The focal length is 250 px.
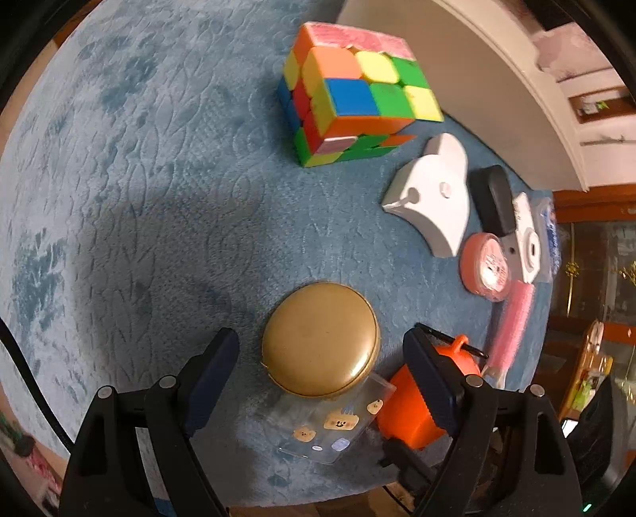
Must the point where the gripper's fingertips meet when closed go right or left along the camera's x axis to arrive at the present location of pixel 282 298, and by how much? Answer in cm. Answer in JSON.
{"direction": "left", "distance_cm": 3.4}

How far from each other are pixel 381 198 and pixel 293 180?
98 millimetres

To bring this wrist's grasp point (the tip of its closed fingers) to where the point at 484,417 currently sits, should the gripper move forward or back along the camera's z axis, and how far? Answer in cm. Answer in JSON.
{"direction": "back", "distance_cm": 8.1}

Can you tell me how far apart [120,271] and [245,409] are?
0.18m

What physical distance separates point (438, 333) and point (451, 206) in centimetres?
15.0

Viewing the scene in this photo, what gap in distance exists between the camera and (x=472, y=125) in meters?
0.28

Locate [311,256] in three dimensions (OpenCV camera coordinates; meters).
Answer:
(-0.007, -0.009, 0.230)

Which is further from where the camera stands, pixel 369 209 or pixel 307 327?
pixel 369 209

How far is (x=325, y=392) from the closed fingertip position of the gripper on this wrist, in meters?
0.08

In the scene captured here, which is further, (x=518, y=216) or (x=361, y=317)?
(x=518, y=216)

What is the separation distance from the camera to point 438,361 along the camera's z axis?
0.270 ft

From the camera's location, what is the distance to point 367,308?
7.57 inches

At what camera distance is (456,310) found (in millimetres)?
304

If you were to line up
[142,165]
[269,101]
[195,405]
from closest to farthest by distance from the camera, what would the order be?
1. [195,405]
2. [142,165]
3. [269,101]

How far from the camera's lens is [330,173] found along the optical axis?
9.19 inches

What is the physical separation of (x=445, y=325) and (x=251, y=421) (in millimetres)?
272

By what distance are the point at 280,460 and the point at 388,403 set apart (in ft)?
0.50

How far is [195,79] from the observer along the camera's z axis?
181 millimetres

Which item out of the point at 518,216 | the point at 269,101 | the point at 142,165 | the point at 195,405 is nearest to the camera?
the point at 195,405

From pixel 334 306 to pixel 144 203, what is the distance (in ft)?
0.64

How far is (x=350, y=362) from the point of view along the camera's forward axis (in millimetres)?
175

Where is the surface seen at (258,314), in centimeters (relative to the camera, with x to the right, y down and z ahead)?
(-5.5, 4.4, 21.6)

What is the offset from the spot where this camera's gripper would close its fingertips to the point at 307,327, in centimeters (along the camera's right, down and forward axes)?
(-0.9, 1.3, 5.8)

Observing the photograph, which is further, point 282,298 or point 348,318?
point 282,298

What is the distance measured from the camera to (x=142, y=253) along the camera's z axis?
7.01 inches

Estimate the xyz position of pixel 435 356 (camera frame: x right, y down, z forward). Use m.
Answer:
(0.047, 0.036, 0.085)

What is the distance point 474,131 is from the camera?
0.29m
